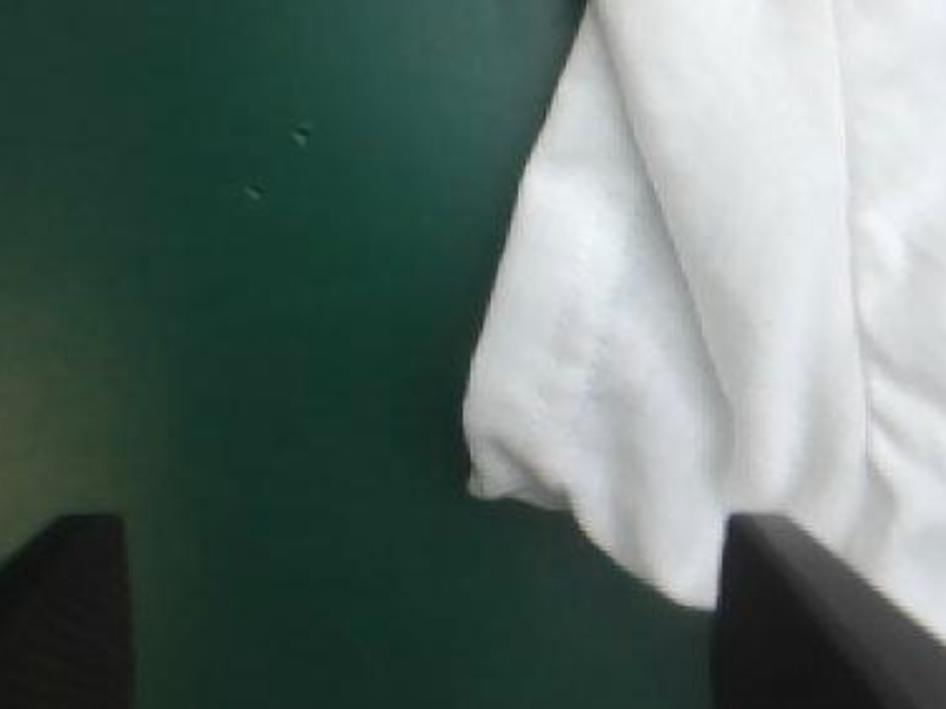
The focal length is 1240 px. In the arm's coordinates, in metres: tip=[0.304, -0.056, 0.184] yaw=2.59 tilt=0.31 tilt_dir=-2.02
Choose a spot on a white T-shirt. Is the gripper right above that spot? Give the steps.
White T-shirt: pixel (869, 262)
Where the gripper would land: (449, 417)
Error right in the image ≈ 0.069 m
Error up in the image ≈ 0.027 m
Image right, in the arm's axes = (cos(yaw), sin(yaw)) = (cos(2.59), sin(2.59)) = (-0.852, 0.524)
Image up, in the arm's axes = (-sin(yaw), cos(yaw)) = (-0.524, -0.852)
Move = error right * image right + error up * image up = 0.069 * (-0.852, 0.524) + 0.027 * (-0.524, -0.852) = (-0.073, 0.013) m
New position = tip + move = (0.304, -0.056) + (-0.073, 0.013) = (0.231, -0.043) m
Distance to move = sqrt((-0.073)^2 + 0.013^2) = 0.074 m
Lined up (within 0.02 m)? 0.074 >= 0.02, so no
